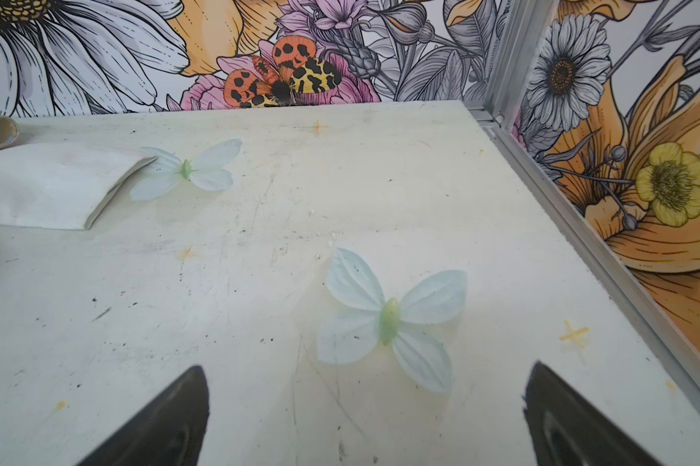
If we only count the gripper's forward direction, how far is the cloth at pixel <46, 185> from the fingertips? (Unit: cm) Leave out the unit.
19.0
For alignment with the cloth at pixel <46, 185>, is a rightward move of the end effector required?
nope
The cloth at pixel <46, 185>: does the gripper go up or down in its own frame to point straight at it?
down
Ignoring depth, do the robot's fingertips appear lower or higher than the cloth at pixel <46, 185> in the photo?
lower
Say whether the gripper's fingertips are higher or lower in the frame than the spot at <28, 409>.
higher
